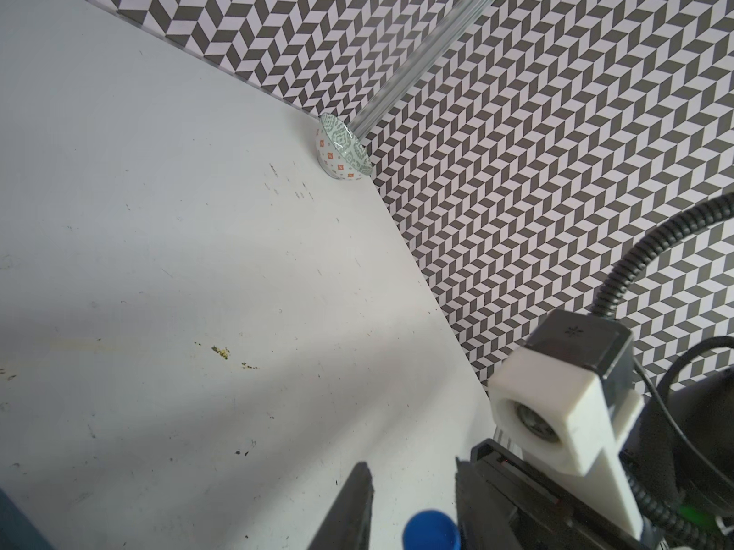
The spot at pixel [296, 192] and the spot at pixel [153, 153]: distance?
a) 7.3 inches
b) 4.6 inches
a
Is the spot at pixel [630, 408] or the spot at pixel [418, 349] the nearer one?
a) the spot at pixel [630, 408]
b) the spot at pixel [418, 349]
a
The spot at pixel [595, 437] or the spot at pixel [667, 170]: which one is farther away from the camera?
a) the spot at pixel [667, 170]
b) the spot at pixel [595, 437]
a
